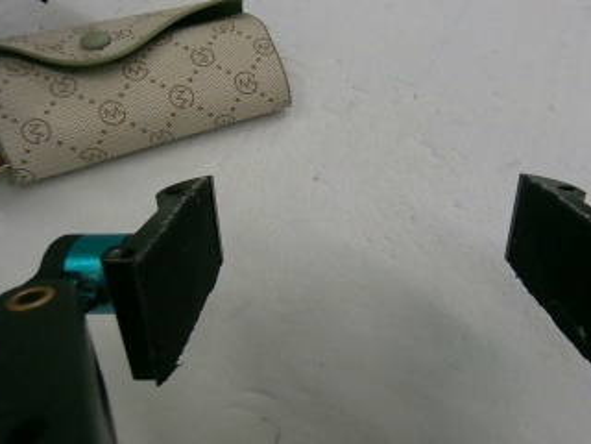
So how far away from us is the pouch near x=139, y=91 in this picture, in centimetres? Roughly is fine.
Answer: It's about 15 cm away.
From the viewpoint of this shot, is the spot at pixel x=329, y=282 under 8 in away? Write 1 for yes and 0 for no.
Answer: 1
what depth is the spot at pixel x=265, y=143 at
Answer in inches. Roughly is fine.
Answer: I'd say 6 in.
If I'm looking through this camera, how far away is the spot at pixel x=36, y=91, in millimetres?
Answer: 144 mm, roughly.
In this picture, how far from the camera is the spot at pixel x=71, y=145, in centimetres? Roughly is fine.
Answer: Maybe 14 cm.
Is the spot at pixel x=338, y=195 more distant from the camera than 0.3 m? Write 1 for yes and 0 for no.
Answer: 0
